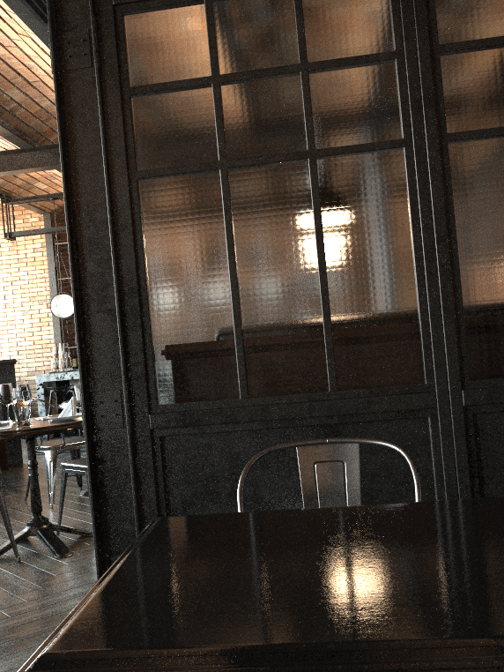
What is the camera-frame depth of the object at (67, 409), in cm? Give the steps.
Opposite edges: (52, 422), (78, 399)
Real span across the view ≈ 21.6 cm
Span in the image = √((78 - 52)² + (422 - 399)²) = 35 px
Focal length ≈ 780 px
Depth = focal length · real span / span in the image = 780 · 21.6 / 35 = 481.4 cm
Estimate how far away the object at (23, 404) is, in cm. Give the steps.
Opposite edges: (25, 384), (22, 423)
Real span across the view ≈ 23.3 cm
Span in the image = √((25 - 22)² + (423 - 384)²) = 39 px
Depth = focal length · real span / span in the image = 780 · 23.3 / 39 = 466.0 cm
